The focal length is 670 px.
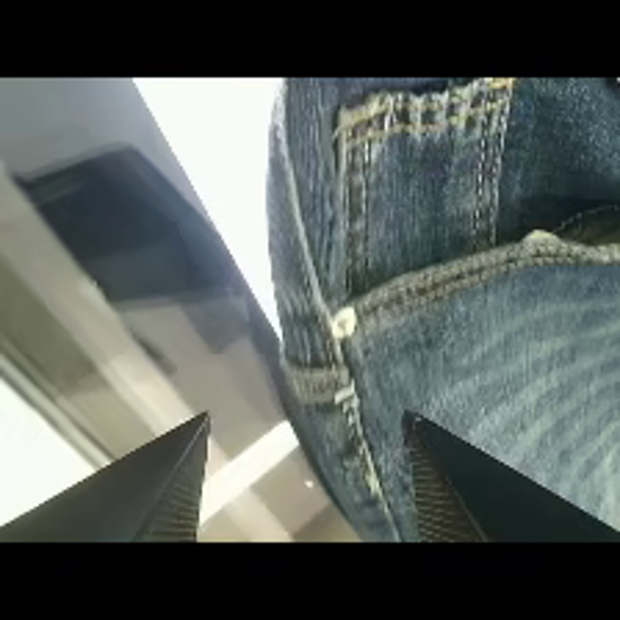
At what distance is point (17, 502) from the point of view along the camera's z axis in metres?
0.263
